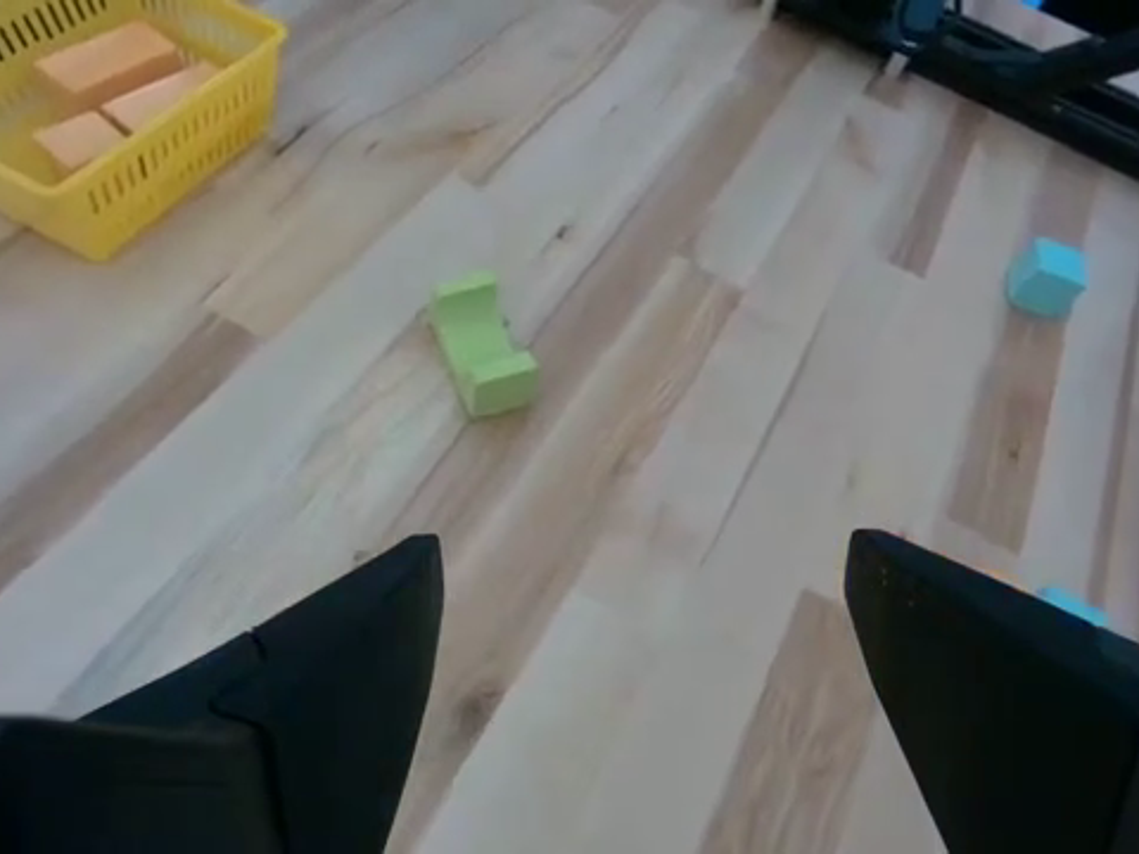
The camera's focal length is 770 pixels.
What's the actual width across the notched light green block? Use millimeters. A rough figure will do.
33 mm
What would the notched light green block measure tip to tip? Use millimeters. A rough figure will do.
64 mm
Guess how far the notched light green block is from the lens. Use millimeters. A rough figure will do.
354 mm
